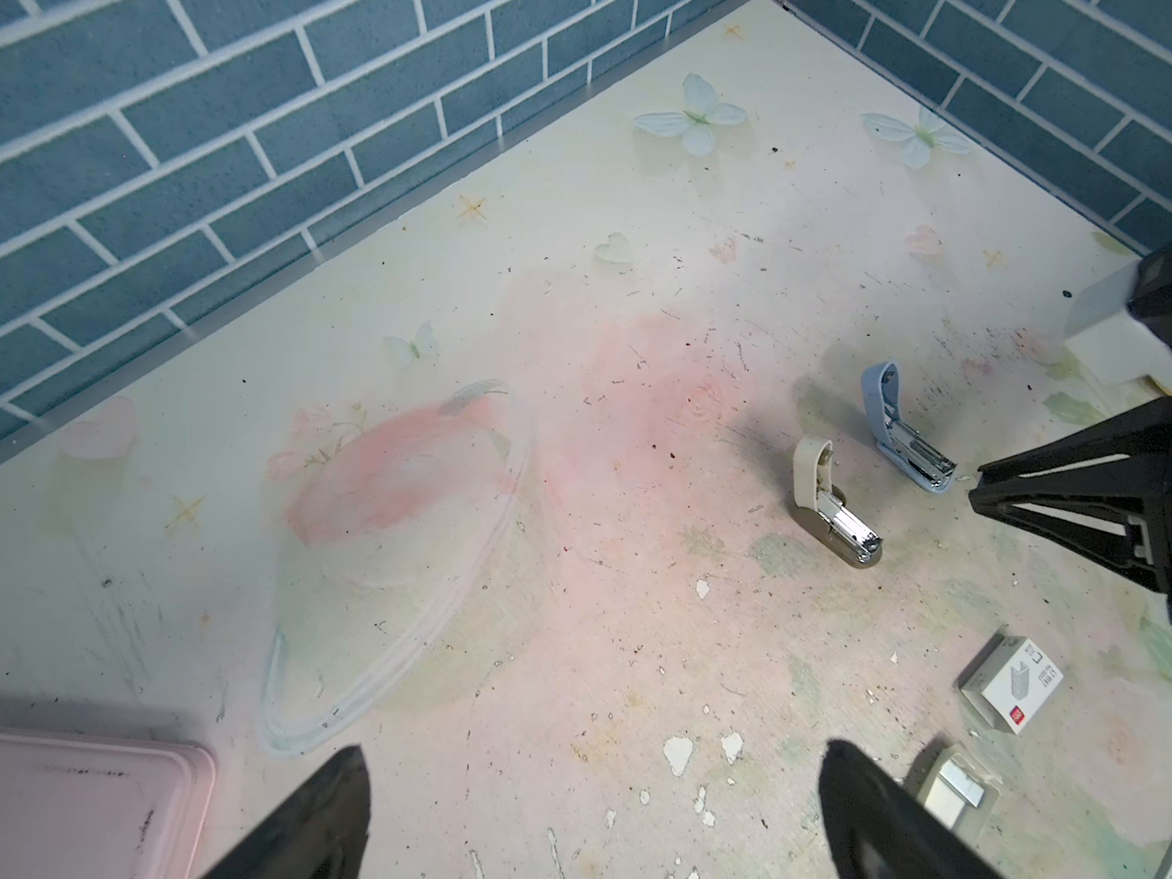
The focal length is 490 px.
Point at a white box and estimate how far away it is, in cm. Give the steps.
Location: (1017, 675)
Edges: (986, 715), (1042, 651)
Size in pixels = sqrt((1042 - 986)**2 + (715 - 651)**2) = 85 px
True size ~ 5.9 cm
Depth = focal length * true size / size in pixels = 490 * 5.9 / 85 = 34.0 cm
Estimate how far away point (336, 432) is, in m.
0.376
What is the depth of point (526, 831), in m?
0.297
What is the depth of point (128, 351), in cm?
40.1
